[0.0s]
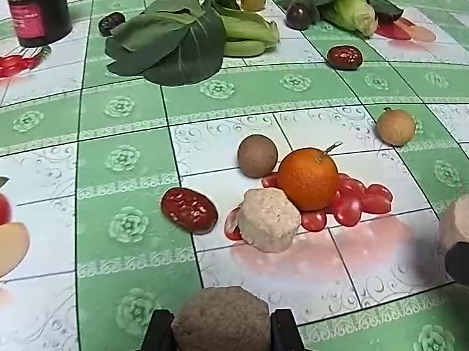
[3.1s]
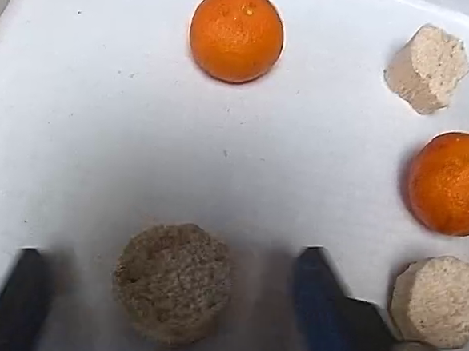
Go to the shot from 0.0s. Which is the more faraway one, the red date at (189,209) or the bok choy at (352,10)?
the bok choy
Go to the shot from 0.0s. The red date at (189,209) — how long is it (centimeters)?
2.9 centimeters
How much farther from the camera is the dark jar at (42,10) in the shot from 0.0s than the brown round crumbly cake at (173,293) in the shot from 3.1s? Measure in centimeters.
18.7 centimeters
